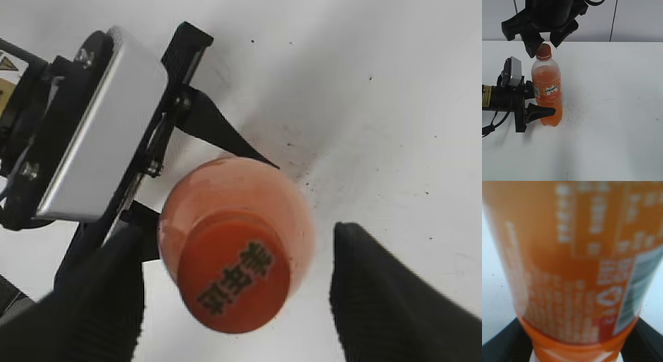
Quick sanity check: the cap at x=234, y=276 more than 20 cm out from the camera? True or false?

false

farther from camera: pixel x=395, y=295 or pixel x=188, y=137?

pixel x=188, y=137

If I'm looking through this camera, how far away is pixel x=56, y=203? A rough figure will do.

approximately 16 cm

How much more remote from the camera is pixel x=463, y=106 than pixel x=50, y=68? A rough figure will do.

approximately 14 cm

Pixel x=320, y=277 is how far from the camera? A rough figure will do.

approximately 36 cm

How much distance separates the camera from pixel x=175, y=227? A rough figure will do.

approximately 16 cm

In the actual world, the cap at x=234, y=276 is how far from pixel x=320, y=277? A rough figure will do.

approximately 26 cm

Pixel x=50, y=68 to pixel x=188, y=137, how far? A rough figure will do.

approximately 15 cm

